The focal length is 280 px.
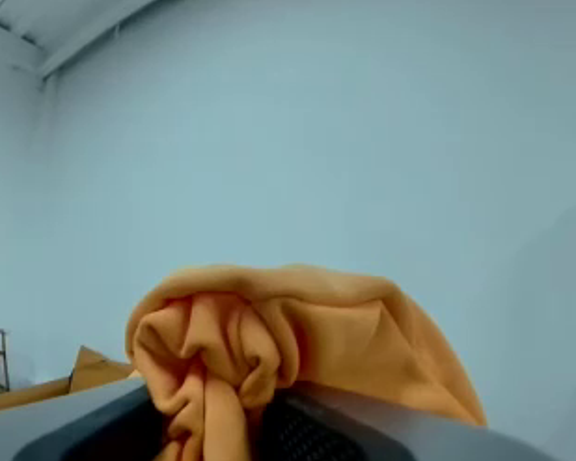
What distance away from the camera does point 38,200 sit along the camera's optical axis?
4.423ft

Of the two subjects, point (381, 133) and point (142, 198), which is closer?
point (381, 133)

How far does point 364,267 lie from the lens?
0.865 m

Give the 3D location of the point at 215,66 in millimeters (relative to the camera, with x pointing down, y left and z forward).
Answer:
(-716, 288, 1090)

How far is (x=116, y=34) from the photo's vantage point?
132.3 centimetres

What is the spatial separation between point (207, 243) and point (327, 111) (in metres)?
0.636

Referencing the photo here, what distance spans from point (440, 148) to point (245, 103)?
70.3cm

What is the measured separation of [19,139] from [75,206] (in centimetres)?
73.7

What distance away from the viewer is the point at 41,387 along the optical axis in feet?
3.048

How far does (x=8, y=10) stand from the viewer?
0.904 metres

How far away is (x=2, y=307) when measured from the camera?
109.0cm

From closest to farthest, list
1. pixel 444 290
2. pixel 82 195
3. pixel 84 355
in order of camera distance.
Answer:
1. pixel 444 290
2. pixel 84 355
3. pixel 82 195

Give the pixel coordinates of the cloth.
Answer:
(219,407)

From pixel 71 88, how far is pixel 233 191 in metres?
1.481

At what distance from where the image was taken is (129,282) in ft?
3.569

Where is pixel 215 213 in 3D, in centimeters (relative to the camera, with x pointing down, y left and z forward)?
(-6.3, 26.7, 101.6)

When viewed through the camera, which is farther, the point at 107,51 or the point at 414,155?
the point at 107,51

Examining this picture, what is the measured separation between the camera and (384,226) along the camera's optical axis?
86.1 centimetres
